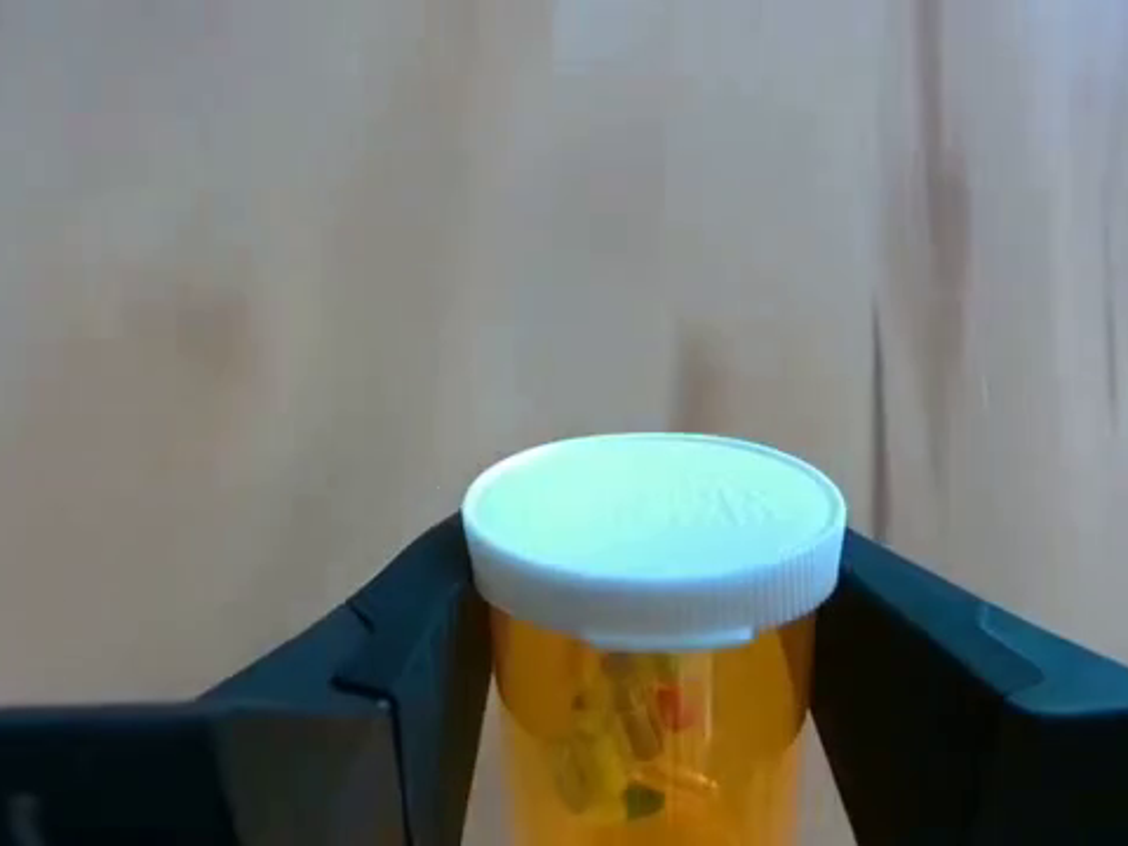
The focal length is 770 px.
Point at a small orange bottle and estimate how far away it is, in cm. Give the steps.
Location: (654, 539)
Opposite edges: (494, 640), (811, 640)
Apparent size = 811 − 494 = 317 px
Physical size ≈ 3.4 cm
Distance from the camera = focal length × physical size ÷ apparent size = 770 × 3.4 ÷ 317 = 8.3 cm
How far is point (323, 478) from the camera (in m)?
0.148
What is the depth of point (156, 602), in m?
0.139
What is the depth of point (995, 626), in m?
0.070
